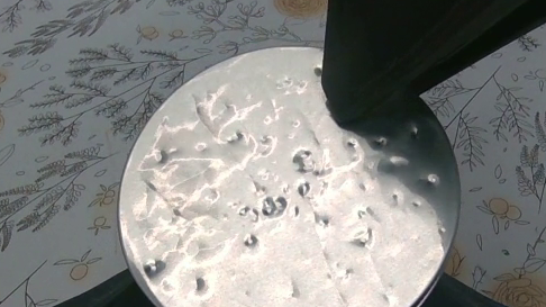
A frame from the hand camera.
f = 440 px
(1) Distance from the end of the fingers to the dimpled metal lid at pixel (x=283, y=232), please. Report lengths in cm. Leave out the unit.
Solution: 5.1
